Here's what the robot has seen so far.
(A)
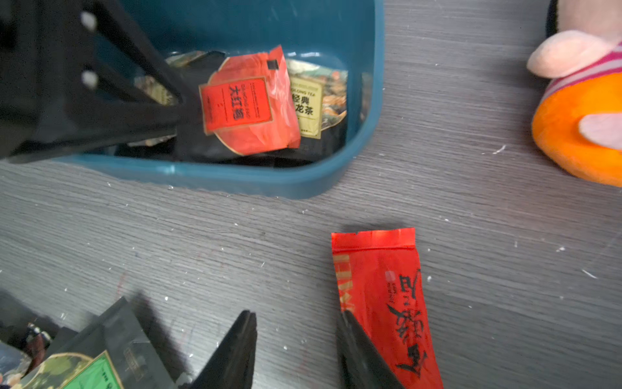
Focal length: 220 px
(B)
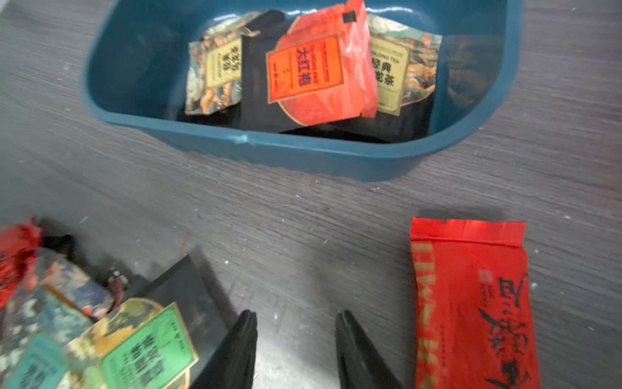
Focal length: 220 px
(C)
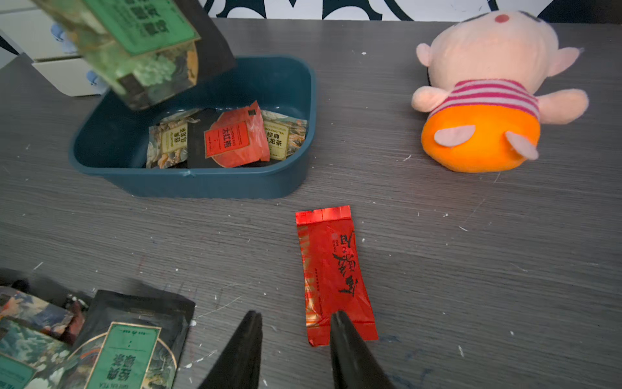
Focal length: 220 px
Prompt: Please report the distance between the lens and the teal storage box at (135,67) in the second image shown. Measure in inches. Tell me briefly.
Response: Roughly 6.7 inches from the viewpoint.

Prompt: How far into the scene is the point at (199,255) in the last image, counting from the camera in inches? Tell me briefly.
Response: The depth is 8.5 inches.

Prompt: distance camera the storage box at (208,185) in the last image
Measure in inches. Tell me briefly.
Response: It's 8.1 inches away.

